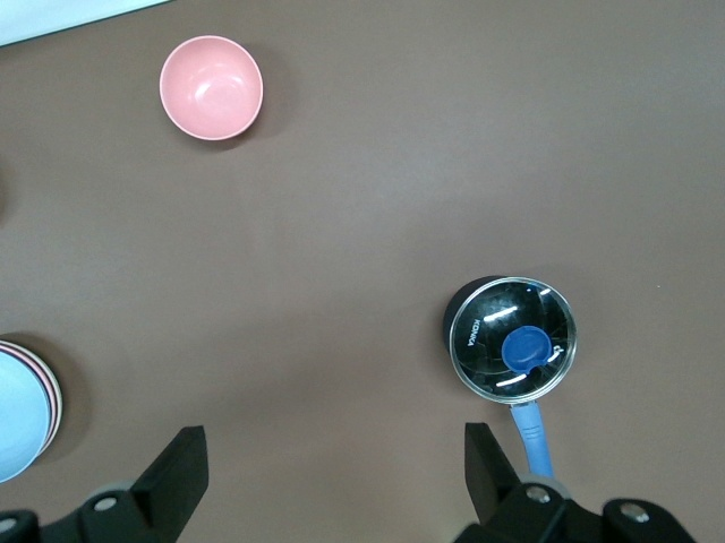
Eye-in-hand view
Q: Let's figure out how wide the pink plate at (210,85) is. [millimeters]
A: Just about 136 millimeters.
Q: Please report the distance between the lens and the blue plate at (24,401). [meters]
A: Its depth is about 0.626 meters.
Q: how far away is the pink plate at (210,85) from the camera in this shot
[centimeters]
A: I'd say 61.7 centimeters.
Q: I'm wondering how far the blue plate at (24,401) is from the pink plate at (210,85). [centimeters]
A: Close to 52.7 centimeters.
